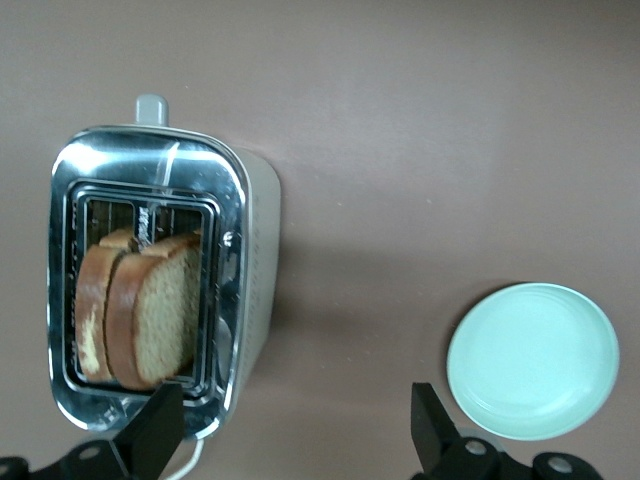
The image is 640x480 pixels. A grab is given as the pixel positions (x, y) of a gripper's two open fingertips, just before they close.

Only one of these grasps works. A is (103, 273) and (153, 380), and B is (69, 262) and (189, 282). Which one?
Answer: B

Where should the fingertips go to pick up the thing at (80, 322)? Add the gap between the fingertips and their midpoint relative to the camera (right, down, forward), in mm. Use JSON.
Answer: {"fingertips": [[68, 307], [187, 320]], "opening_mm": 88, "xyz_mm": [-145, 52, 285]}

